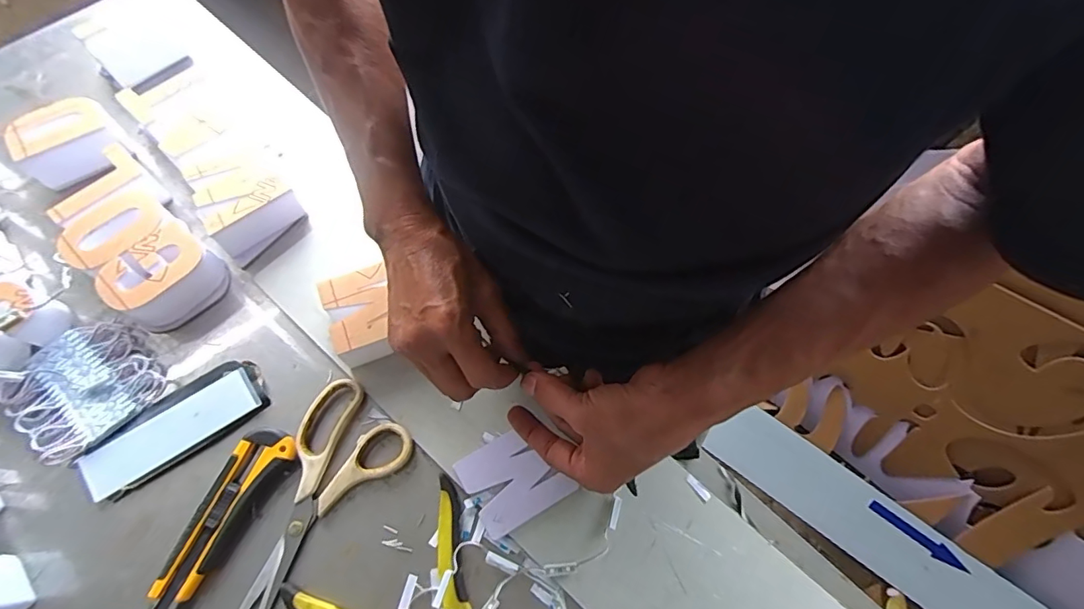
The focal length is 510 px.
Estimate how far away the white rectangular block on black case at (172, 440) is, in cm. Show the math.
Endpoints: (84, 481), (261, 377)
True size: about 17.4 cm
Apparent size = sqrt((261 - 84)^2 + (481 - 377)^2) = 205 px
Depth = focal length * true size / apparent size = 510 * 17.4 / 205 = 43.3 cm
